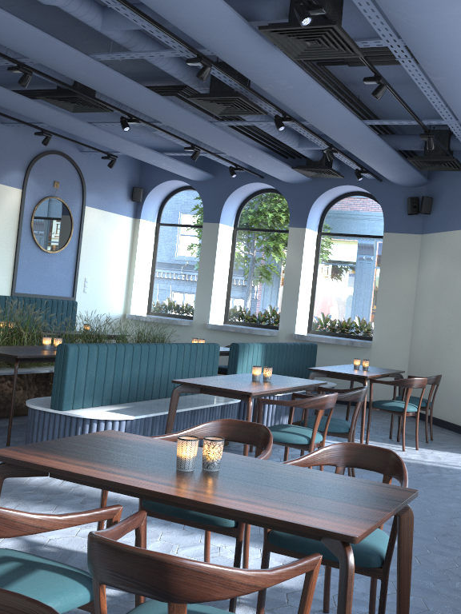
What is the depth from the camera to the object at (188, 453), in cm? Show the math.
Edges: (188, 435), (186, 471)
Real span across the view ~ 13.2 cm
Apparent span = sqrt((188 - 186)**2 + (471 - 435)**2) = 36 px
Focal length ~ 710 px
Depth = focal length * real span / apparent span = 710 * 13.2 / 36 = 260.3 cm
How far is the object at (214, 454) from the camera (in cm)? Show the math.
Edges: (214, 436), (210, 471)
Real span across the view ~ 13.3 cm
Apparent span = sqrt((214 - 210)**2 + (471 - 436)**2) = 35 px
Depth = focal length * real span / apparent span = 710 * 13.3 / 35 = 269.8 cm
